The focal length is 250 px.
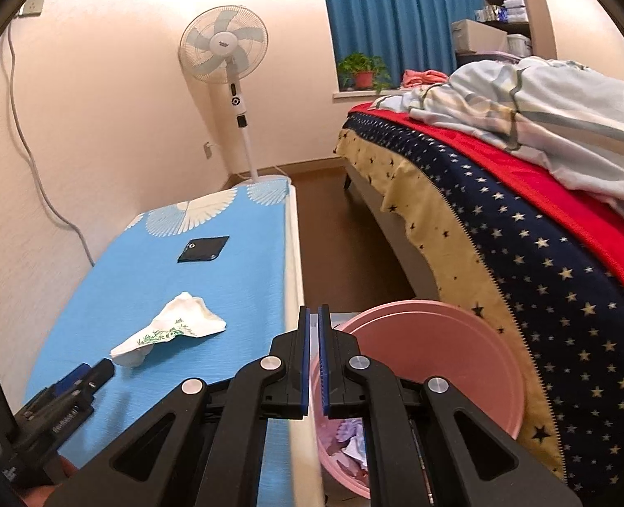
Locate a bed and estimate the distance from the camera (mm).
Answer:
(518, 229), 191 mm

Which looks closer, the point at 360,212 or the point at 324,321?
the point at 324,321

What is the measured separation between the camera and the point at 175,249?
43.8 cm

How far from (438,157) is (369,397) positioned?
0.39m

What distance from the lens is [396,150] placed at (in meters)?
0.50

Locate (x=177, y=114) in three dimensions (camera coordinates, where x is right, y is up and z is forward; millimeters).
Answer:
(-591, 612, 876)

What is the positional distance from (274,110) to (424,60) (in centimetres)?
152.1

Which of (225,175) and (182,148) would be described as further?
(225,175)

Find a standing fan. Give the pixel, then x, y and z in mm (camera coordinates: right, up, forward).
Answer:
(232, 64), at (-393, 934, 955)

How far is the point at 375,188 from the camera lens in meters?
0.72

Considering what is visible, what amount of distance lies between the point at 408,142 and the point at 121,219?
2.387 feet

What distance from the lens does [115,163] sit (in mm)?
511

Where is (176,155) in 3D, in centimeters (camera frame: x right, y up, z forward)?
(-55.7, 40.3, 88.0)

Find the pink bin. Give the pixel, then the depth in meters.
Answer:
(428, 370), 0.337 meters

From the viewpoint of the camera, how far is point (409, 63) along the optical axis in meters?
1.62

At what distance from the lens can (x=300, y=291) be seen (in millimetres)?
312

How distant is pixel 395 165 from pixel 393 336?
1.259 ft

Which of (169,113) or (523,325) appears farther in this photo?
(169,113)

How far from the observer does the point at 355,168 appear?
3.163 feet

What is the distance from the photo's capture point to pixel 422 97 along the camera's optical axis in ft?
1.62
